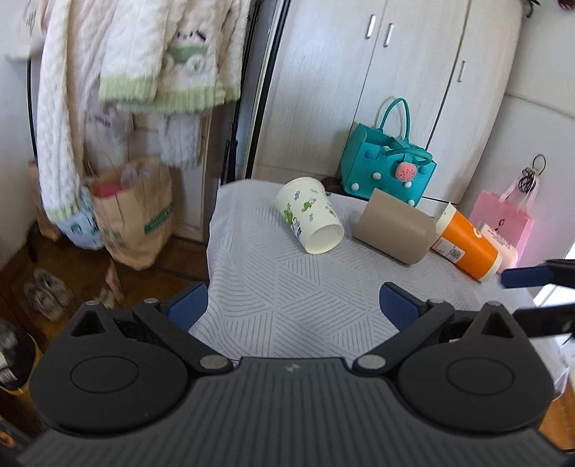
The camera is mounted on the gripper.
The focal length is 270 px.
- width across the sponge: No sponge visible
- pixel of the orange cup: (467, 244)
